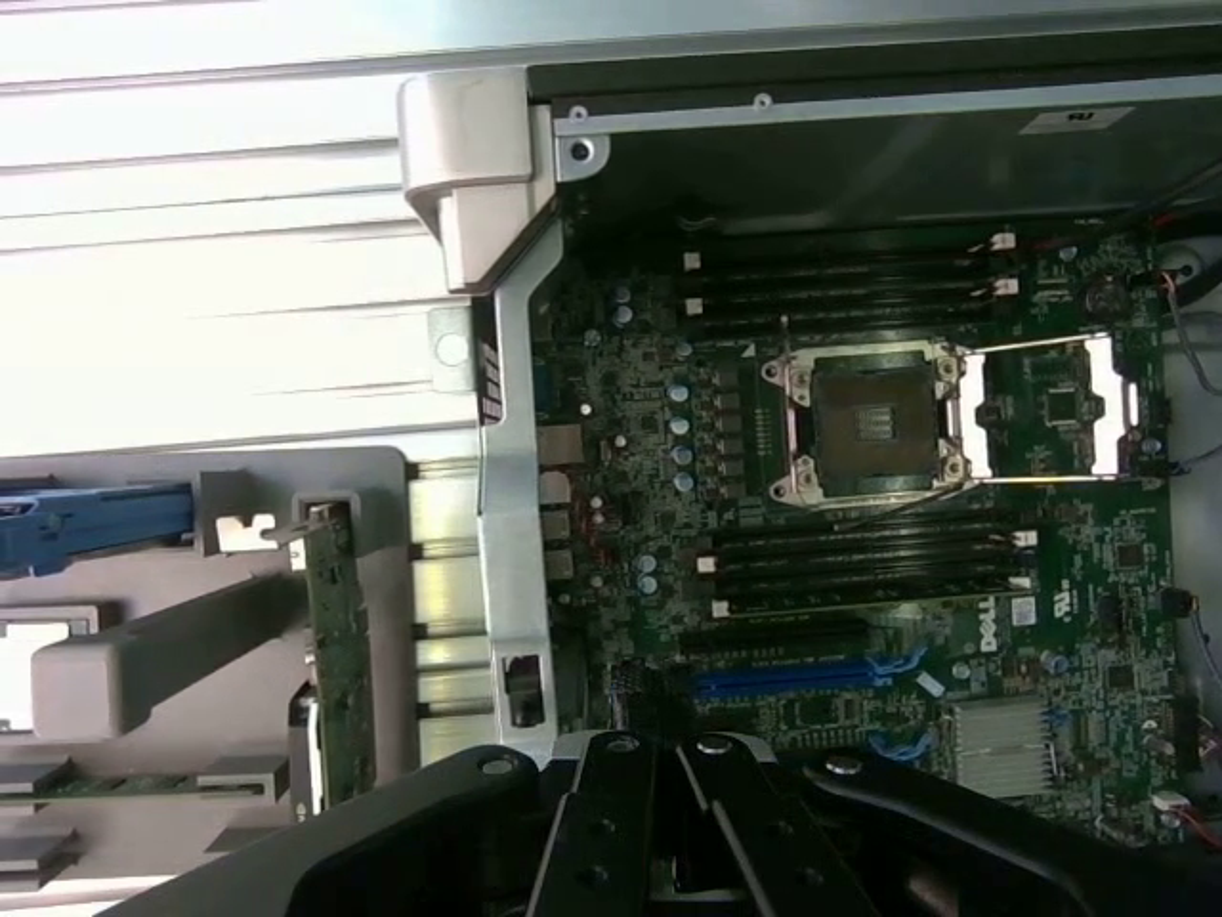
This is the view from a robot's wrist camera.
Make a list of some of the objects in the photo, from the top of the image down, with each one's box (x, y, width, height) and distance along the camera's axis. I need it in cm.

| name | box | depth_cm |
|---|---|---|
| green computer motherboard | [533, 225, 664, 619] | 35.1 |
| blue plastic clip | [867, 730, 67, 32] | 35.0 |

